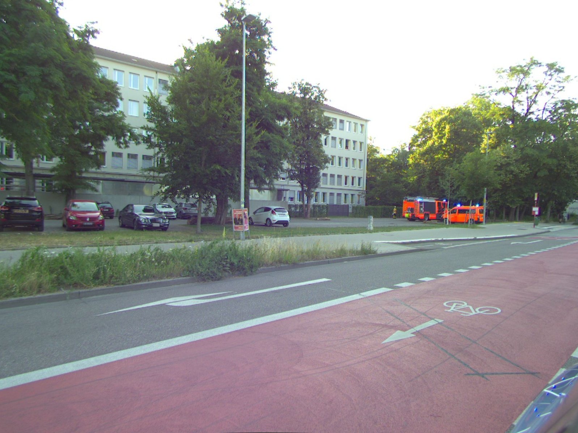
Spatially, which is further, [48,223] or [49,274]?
[48,223]

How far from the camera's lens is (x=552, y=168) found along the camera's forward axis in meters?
49.4

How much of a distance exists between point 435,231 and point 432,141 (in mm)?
43147

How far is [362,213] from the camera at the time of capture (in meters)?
55.0

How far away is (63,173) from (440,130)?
55.7 m

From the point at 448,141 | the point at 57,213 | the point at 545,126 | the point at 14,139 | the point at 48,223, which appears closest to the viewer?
the point at 14,139

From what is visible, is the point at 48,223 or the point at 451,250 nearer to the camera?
the point at 451,250

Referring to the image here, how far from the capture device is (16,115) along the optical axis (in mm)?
12129

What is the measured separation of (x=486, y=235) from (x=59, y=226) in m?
24.7

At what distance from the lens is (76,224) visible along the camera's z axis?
17320mm

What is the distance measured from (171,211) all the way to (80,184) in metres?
7.76

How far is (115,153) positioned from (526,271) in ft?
142

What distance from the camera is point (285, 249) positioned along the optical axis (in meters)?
10.2

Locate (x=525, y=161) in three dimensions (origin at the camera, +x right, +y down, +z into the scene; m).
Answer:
(31.22, -7.09, 49.57)

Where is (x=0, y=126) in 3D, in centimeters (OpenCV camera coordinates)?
(-1076, -322, 1272)

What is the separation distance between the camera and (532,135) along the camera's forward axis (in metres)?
46.8

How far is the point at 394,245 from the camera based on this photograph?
49.2ft

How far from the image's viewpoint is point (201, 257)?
814 cm

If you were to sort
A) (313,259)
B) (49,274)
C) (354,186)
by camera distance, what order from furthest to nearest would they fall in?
(354,186) > (313,259) > (49,274)

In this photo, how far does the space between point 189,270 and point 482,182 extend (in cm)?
2913

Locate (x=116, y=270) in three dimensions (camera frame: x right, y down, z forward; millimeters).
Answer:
(-3519, 1066, 7096)

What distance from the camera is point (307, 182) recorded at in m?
44.0

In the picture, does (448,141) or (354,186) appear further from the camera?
(354,186)
